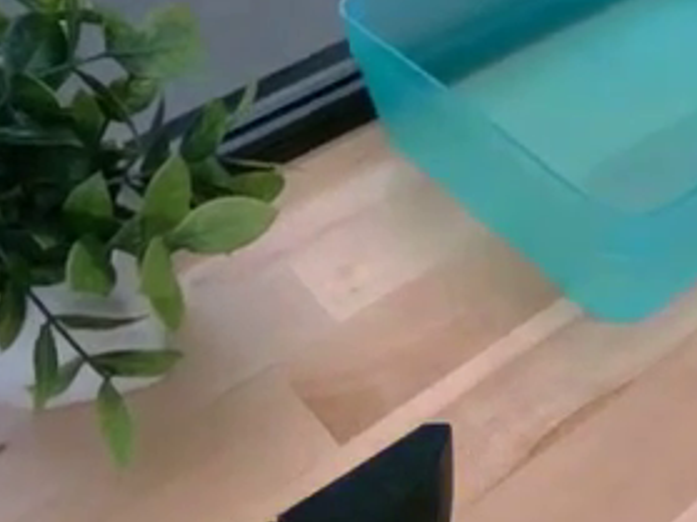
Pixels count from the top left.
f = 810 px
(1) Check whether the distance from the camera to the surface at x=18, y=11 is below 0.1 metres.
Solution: No.
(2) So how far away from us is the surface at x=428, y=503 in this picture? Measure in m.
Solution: Roughly 0.087 metres from the viewpoint.
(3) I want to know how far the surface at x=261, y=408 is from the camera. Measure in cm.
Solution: 30.4 centimetres from the camera.
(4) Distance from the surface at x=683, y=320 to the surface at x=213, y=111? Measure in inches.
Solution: 7.2 inches
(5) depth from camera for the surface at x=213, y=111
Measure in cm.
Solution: Approximately 26.1 centimetres.
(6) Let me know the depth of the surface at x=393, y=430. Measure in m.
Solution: About 0.287 metres from the camera.
